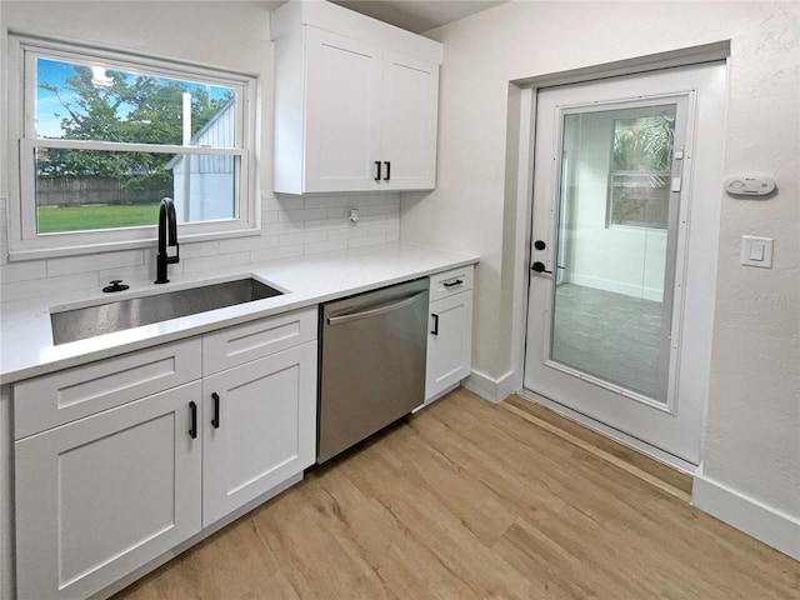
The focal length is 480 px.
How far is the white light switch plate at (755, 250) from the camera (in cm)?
184.6
